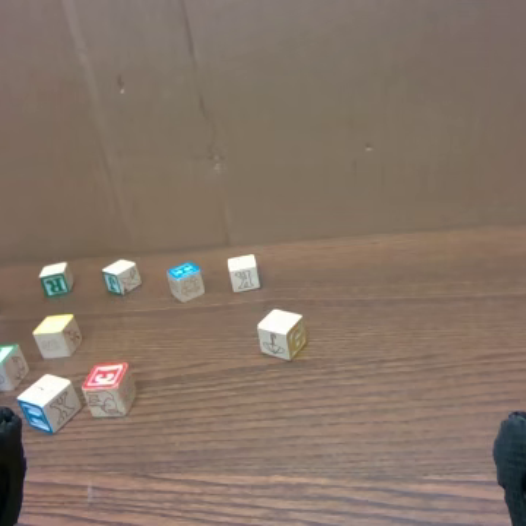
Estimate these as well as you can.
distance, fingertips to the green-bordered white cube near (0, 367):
405 millimetres
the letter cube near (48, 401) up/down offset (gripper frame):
176 millimetres down
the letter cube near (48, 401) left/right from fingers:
171 millimetres to the left
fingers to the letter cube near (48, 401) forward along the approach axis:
210 millimetres
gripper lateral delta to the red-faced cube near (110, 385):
125 millimetres to the left
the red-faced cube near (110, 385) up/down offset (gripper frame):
168 millimetres down
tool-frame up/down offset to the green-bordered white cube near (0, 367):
187 millimetres down
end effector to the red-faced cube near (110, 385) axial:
220 millimetres
